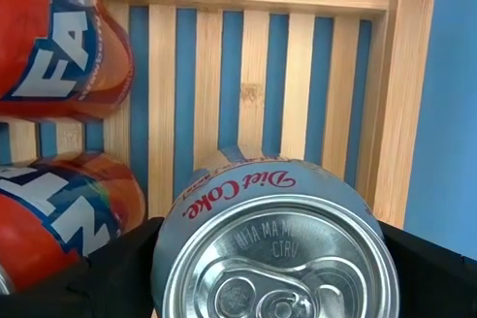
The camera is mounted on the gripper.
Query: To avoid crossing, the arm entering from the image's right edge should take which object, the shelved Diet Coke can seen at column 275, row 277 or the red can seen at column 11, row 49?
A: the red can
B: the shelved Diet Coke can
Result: B
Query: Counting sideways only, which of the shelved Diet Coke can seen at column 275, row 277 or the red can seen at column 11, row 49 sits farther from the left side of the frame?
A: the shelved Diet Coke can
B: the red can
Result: A
